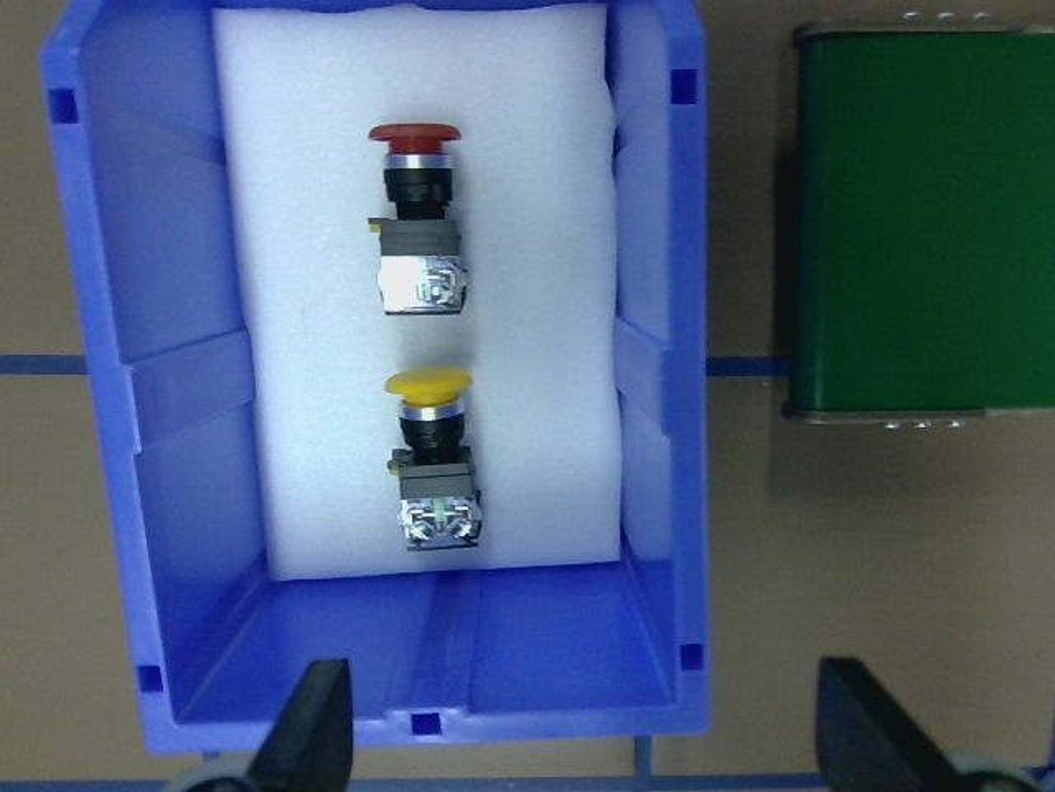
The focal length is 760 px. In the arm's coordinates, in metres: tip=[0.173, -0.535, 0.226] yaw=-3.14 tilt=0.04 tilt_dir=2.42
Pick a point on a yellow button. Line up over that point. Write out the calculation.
Yellow button: at (434, 386)
Spot straight below the gripper: (548, 457)
Gap right in the picture ≈ -0.050 m
Gap up in the picture ≈ 0.039 m
Picture right, in the arm's axes = (cos(yaw), sin(yaw)) = (cos(-3.14), sin(-3.14)) = (-1.000, -0.002)
Picture up, in the arm's axes = (-sin(yaw), cos(yaw)) = (0.002, -1.000)
Move = gap right × picture right + gap up × picture up = -0.050 × (-1.000, -0.002) + 0.039 × (0.002, -1.000) = (0.050, -0.039) m
New position = tip + move = (0.173, -0.535) + (0.050, -0.039) = (0.223, -0.574) m
Length of the move = √(0.050² + (-0.039)²) = 0.063 m
Lined up already (within 0.02 m)? 0.063 ≥ 0.02, so no
